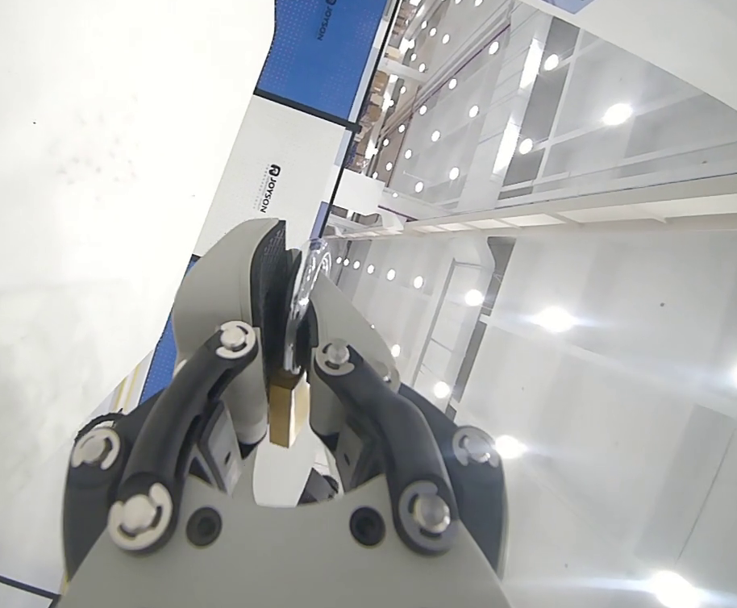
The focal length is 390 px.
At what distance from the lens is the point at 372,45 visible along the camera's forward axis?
293.6cm

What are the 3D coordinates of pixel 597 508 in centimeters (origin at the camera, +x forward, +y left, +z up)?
(714.0, -370.7, -331.7)

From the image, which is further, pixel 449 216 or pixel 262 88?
pixel 449 216

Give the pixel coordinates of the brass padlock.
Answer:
(289, 411)

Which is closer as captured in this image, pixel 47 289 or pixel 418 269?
pixel 47 289

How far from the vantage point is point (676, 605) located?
20.081 ft

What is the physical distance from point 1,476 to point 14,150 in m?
0.253

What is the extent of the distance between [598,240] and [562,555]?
5.484 meters

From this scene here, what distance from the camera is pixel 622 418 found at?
6990 mm

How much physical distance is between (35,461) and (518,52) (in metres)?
9.773

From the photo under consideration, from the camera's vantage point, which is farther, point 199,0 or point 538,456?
point 538,456

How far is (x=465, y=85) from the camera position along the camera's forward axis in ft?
29.452

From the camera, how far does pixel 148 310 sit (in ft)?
1.626

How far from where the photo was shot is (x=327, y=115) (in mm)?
2931

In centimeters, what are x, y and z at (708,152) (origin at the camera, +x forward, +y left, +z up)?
(568.2, -471.8, 208.2)

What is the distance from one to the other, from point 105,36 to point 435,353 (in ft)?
33.006

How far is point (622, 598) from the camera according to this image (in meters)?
6.683

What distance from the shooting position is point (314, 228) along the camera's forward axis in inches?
121.28
